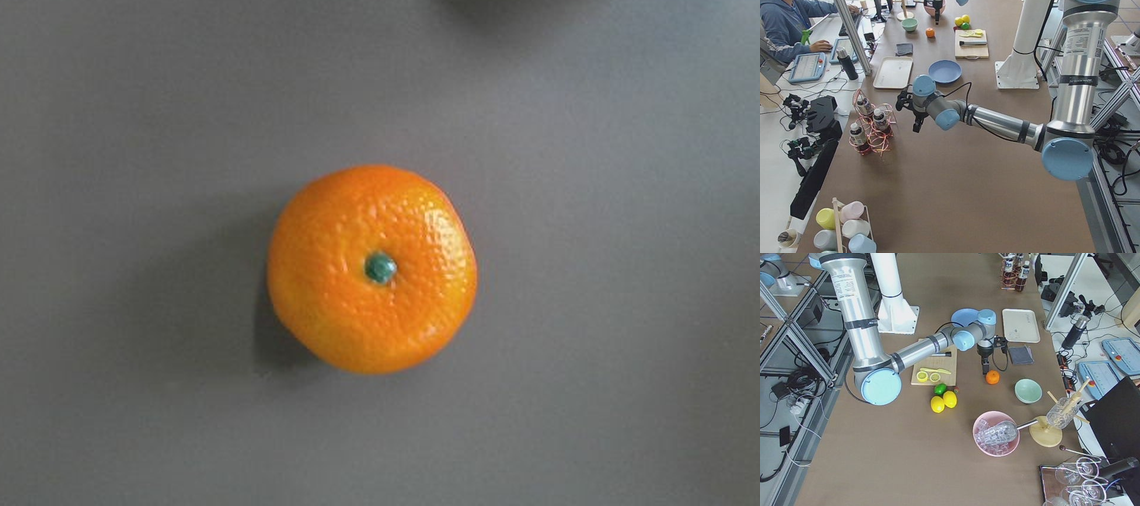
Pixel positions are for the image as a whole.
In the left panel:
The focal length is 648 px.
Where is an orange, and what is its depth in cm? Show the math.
Location: (373, 268)
Opposite edges: (337, 172), (403, 368)
Size in pixels = √((403 − 337)² + (368 − 172)²) = 207 px
Actual size ≈ 6.6 cm
Distance from the camera = focal length × actual size / size in pixels = 648 × 6.6 / 207 = 20.7 cm
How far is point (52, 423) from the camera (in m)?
0.243
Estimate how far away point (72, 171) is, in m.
0.251
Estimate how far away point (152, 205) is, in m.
0.252
